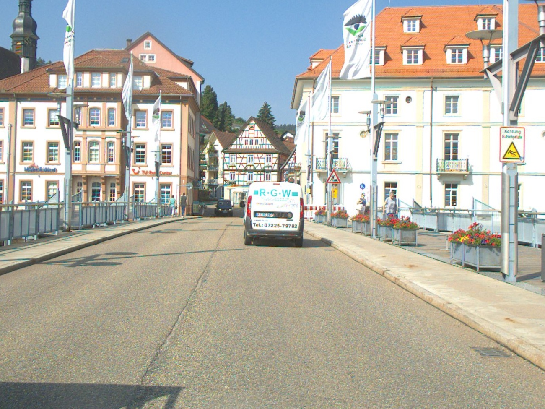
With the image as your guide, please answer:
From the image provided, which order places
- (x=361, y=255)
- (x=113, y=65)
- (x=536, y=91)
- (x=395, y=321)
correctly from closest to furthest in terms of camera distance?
1. (x=395, y=321)
2. (x=361, y=255)
3. (x=536, y=91)
4. (x=113, y=65)

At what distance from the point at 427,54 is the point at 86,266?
4572cm

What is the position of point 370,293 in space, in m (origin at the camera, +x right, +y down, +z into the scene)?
(1.50, 1.29, 10.42)

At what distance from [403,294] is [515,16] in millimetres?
5112

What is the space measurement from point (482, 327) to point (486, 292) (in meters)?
2.45

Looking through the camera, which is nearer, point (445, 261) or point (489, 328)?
point (489, 328)

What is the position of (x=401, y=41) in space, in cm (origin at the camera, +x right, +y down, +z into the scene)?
(1056, -1272, 5553)

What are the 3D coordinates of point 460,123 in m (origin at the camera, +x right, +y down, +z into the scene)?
(14.19, -5.80, 51.40)

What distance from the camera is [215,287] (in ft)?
33.8

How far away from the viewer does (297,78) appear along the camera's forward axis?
52.6 metres

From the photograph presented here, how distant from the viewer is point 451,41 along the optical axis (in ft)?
172

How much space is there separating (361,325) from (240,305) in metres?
1.76

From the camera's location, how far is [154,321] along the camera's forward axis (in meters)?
7.49

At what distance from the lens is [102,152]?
6134 cm

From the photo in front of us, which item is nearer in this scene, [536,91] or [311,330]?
[311,330]

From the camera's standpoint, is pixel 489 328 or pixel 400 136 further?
pixel 400 136

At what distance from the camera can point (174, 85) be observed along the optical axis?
207 feet

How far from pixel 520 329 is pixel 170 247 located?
1159 centimetres

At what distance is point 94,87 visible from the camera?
61629mm

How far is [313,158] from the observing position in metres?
52.9

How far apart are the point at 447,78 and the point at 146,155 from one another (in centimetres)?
2762

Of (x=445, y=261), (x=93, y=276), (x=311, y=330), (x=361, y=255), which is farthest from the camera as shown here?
(x=361, y=255)

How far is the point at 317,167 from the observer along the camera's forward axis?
52.8m
